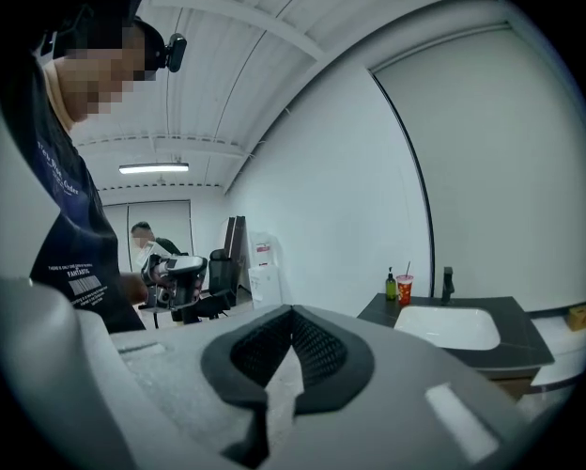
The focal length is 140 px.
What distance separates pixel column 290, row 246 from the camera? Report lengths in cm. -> From the look of it, pixel column 290, row 246 is 160 cm from the camera.
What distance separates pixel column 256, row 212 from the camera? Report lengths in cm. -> From the look of it, pixel column 256, row 212 is 224 cm from the camera.
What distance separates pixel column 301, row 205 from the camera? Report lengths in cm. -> From the look of it, pixel column 301, row 205 is 139 cm from the camera.
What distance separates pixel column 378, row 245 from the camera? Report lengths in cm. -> From the look of it, pixel column 378, row 245 is 85 cm from the camera.
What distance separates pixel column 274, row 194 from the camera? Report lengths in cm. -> From the look of it, pixel column 274, row 194 is 177 cm from the camera.
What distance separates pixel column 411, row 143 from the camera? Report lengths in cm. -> From the look of it, pixel column 411, row 143 is 66 cm from the camera.
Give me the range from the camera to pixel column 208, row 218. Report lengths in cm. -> Pixel column 208, row 218 lies at roughly 345 cm from the camera.
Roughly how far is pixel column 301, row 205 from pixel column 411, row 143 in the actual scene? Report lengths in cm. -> The distance from pixel column 301, row 205 to pixel column 411, row 143 is 105 cm.
